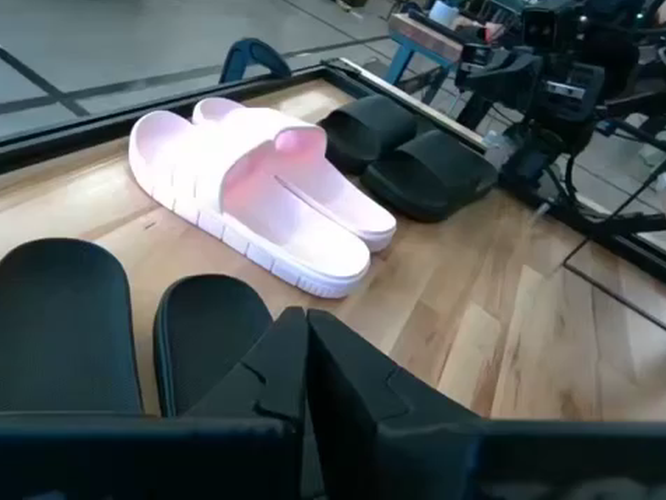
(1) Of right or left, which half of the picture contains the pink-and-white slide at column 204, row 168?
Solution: left
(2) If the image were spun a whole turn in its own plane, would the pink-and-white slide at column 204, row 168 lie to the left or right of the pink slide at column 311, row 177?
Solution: left
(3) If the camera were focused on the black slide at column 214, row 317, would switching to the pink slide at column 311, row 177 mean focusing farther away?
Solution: yes
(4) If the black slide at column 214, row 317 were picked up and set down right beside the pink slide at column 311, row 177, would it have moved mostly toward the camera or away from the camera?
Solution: away from the camera
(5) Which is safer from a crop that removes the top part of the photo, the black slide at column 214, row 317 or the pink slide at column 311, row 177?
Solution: the black slide
